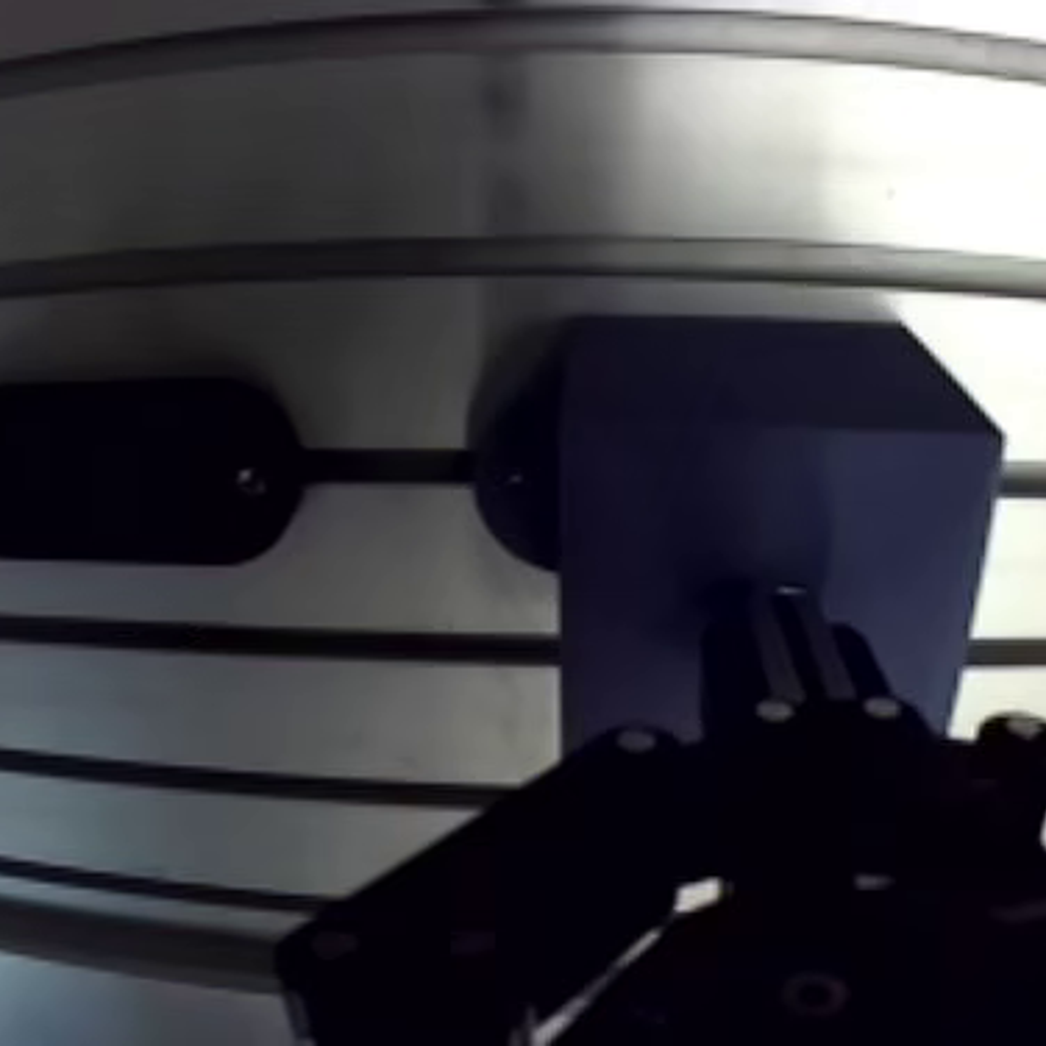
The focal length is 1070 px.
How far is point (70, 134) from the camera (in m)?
0.212
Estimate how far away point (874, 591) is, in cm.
18.1
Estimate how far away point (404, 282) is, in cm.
23.0
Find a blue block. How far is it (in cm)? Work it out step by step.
Position in the image: (780, 449)
Edge pixels: (563, 532), (986, 532)
Size in the image = 986 - 563 = 423 px
Real size: about 7.3 cm
Depth = focal length * real size / size in the image = 1070 * 7.3 / 423 = 18.5 cm
